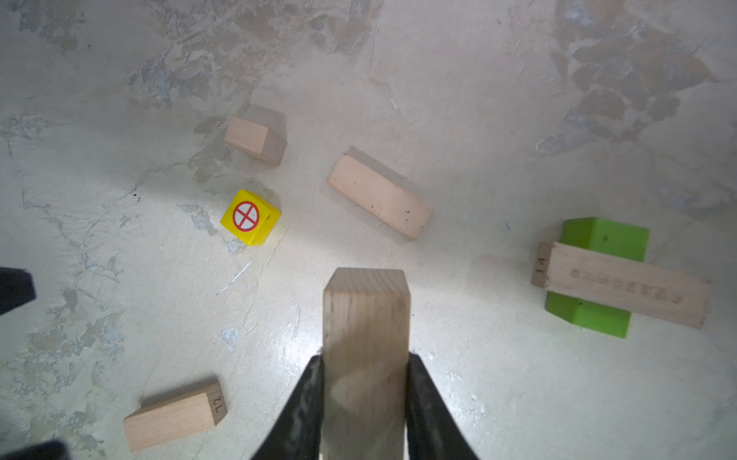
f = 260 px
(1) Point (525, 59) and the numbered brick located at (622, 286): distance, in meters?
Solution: 0.152
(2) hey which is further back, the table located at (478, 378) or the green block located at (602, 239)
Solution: table
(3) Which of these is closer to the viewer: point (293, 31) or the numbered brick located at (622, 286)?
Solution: numbered brick located at (622, 286)
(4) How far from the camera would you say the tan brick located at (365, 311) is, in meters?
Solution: 0.084
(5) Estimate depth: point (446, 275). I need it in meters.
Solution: 0.188
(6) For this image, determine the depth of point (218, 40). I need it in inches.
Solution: 8.6
